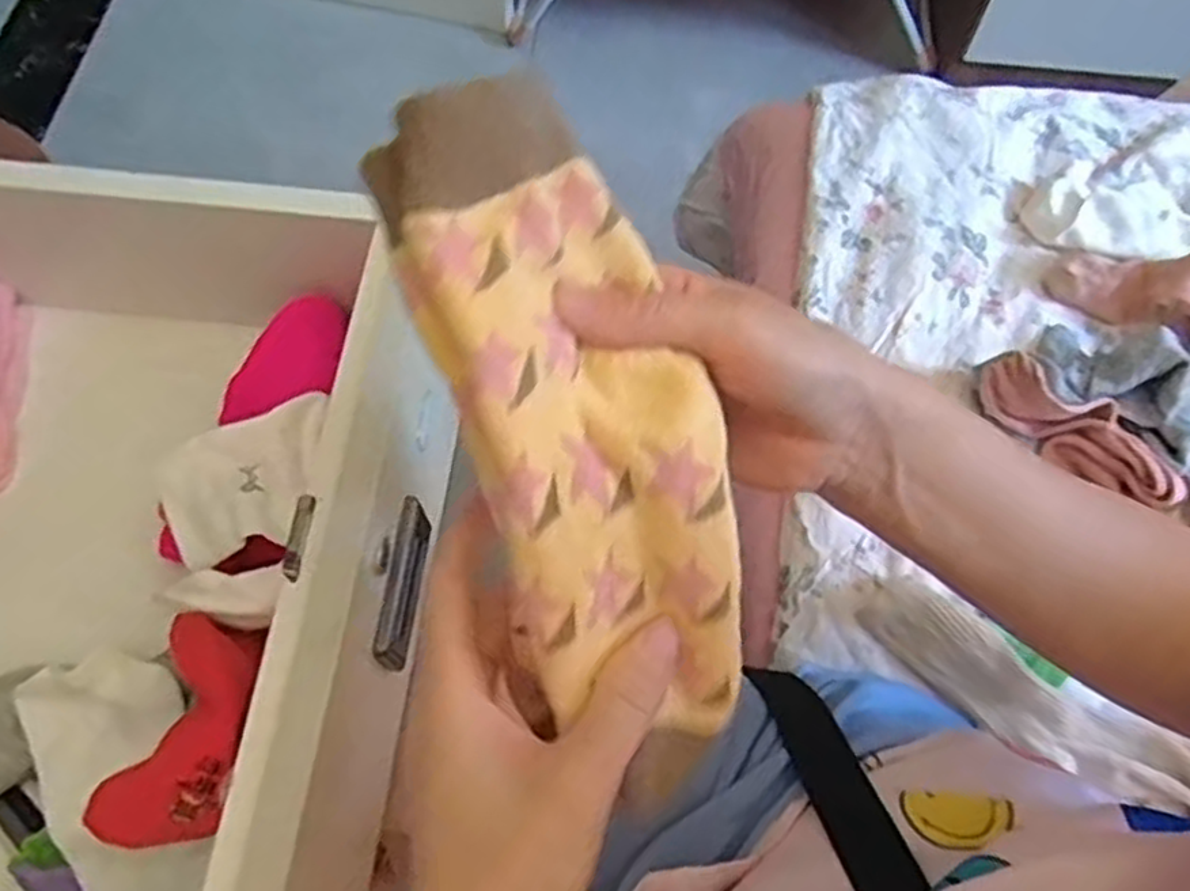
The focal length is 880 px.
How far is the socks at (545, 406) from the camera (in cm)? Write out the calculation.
Opposite edges: (432, 88), (671, 793)
True span: about 23.0 cm
Span in pixels = sqrt((671 - 432)^2 + (793 - 88)^2) = 744 px
Depth = focal length * true span / span in pixels = 880 * 23.0 / 744 = 27.2 cm
